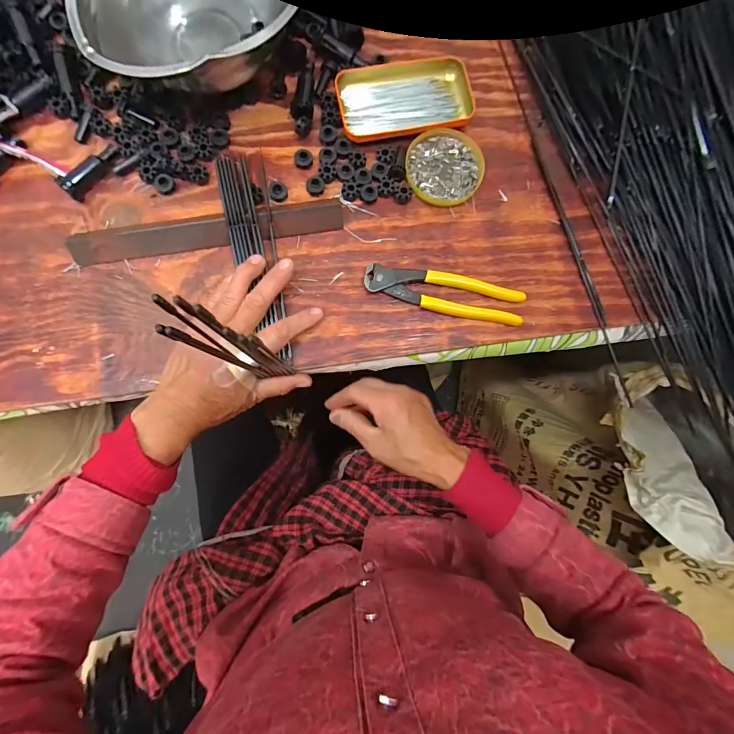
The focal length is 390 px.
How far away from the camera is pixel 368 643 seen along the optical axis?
25.5cm

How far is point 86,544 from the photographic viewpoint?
0.284m

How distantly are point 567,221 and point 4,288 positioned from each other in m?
0.583

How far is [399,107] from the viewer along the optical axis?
1.437ft

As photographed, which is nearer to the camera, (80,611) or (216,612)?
(80,611)

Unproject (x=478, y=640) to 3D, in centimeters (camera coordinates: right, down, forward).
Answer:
(6.6, 16.1, 23.2)

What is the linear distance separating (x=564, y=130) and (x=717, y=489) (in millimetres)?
651

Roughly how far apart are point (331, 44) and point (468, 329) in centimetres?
35.1

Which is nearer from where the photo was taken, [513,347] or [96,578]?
[96,578]

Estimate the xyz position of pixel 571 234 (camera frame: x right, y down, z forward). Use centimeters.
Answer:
(22.3, -14.4, 43.1)

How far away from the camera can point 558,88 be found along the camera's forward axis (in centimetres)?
44.9

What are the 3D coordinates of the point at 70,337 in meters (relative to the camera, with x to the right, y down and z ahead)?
(-0.287, -0.028, 0.383)

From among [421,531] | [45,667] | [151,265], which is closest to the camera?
[45,667]

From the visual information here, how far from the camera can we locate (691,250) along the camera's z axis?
42.9 centimetres

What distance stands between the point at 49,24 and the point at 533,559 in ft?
2.374

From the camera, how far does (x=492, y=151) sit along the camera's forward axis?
0.444 m

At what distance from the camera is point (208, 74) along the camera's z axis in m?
0.393

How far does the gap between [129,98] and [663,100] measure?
1.868 feet

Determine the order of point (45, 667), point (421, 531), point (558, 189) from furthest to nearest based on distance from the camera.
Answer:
1. point (421, 531)
2. point (558, 189)
3. point (45, 667)

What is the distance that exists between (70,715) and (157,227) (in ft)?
1.279

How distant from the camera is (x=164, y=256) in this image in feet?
1.317

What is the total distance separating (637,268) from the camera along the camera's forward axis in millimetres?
434

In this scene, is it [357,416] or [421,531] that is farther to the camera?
[421,531]
